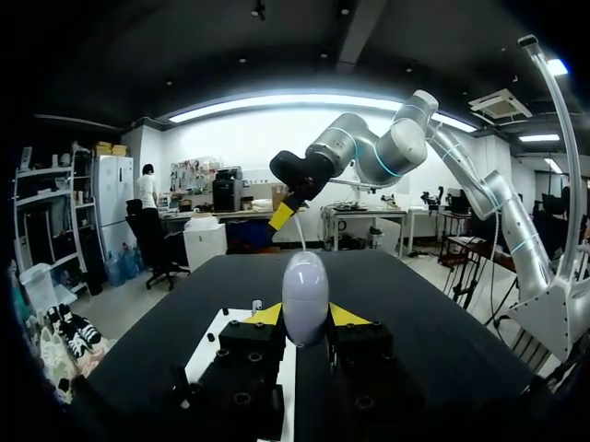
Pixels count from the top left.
Does the camera see point <464, 305> at a greater distance than point <385, 193>? Answer yes or no.
No
Estimate depth: point <159, 298>.
156cm
Who's farther from the camera here, point <440, 111> or point <177, 344>?
Point <440, 111>
How far back from the lens is point <342, 198>?
306cm
need distance point <177, 344> to point <342, 198>
302cm
Checking: how far is point <264, 189> from my camera right now?
294cm
How far do you reckon point <264, 189> is from point <159, 298>?
216cm
